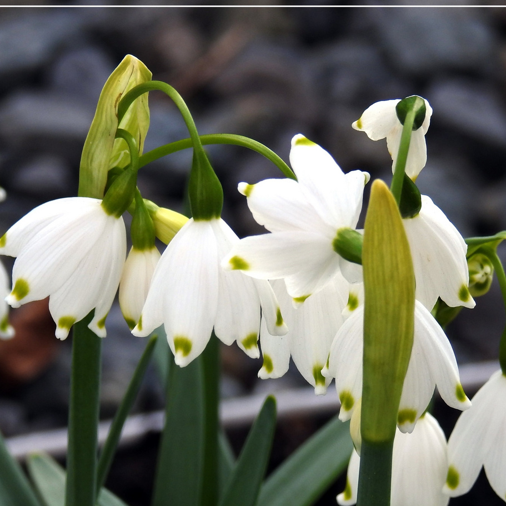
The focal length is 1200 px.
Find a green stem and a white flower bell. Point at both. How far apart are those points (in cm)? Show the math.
Green stem: at (80, 458), depth ~ 21.7 cm
White flower bell: at (301, 222), depth ~ 17.6 cm
Gap across the image ~ 5.5 cm
Depth gap = 21.7 - 17.6 = 4.1 cm
Straight-line distance = sqrt(gap across the image**2 + depth gap**2) = sqrt(5.5**2 + 4.1**2) = 6.9 cm
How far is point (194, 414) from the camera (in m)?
0.292
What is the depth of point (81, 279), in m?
0.191
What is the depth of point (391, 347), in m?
0.171
